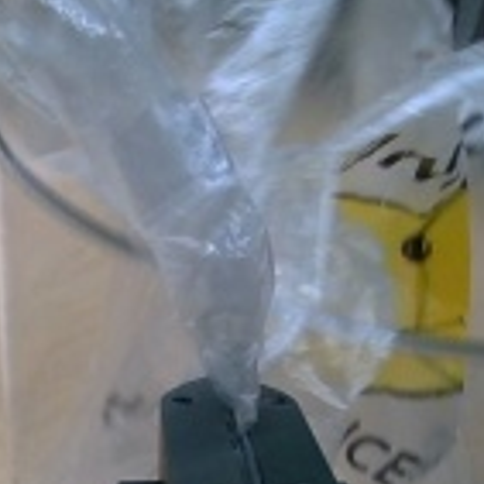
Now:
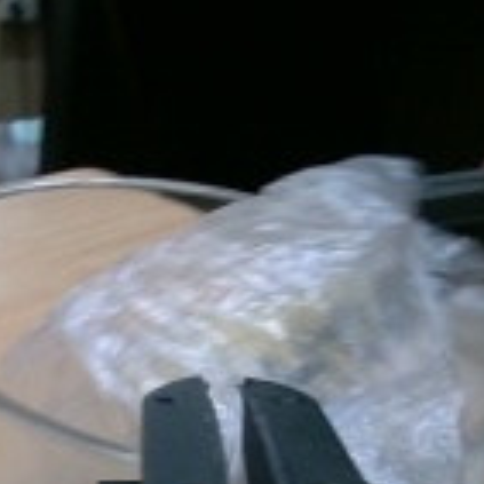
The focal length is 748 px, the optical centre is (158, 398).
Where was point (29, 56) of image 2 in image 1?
out of view
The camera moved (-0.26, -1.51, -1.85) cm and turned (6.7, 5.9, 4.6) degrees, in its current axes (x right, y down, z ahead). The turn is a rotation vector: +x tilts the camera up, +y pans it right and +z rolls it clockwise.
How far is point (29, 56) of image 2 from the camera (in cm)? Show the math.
Match in image 1: out of view, so can't triangulate
Estimated depth: about 188.2 cm
